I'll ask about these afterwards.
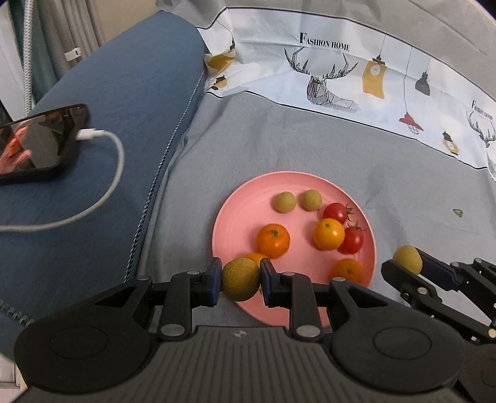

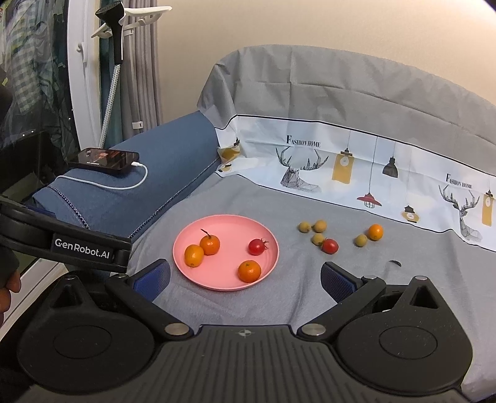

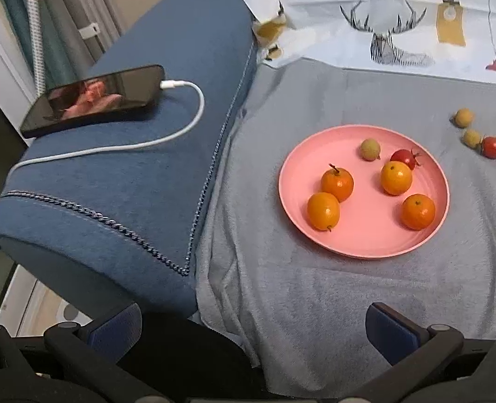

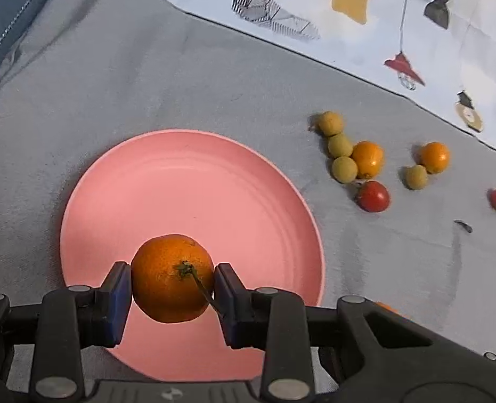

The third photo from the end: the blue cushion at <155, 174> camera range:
47.2 centimetres
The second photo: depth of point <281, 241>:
49.0 centimetres
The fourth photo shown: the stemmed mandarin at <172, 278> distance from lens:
13.1 centimetres
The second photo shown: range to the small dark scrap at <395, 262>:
42.2 centimetres
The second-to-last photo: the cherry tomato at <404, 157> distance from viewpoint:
38.7 centimetres
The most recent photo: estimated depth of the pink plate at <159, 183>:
30.5 centimetres
